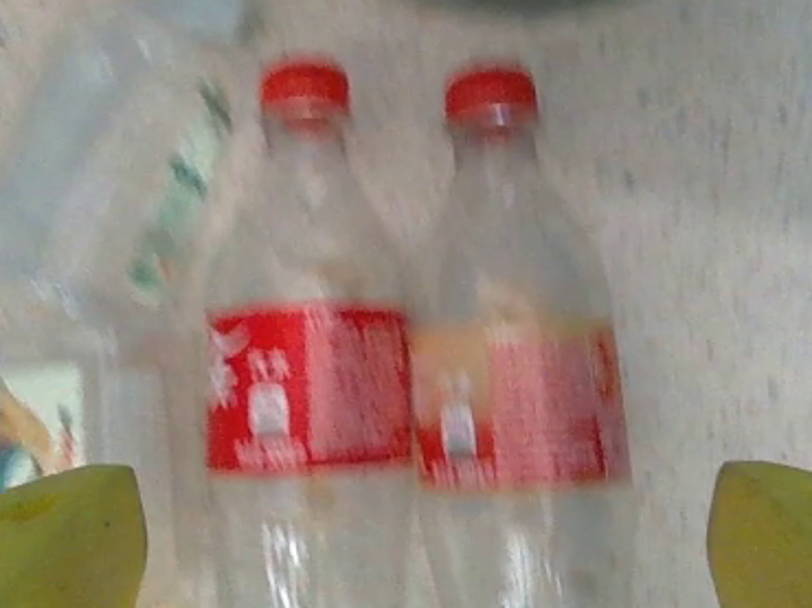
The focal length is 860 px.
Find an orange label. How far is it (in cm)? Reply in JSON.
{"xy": [519, 402], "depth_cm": 22.7}
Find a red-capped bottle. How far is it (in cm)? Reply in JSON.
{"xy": [308, 402], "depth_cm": 23.4}
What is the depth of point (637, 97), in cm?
30.8
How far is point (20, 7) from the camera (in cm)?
35.0
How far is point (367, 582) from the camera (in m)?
0.235
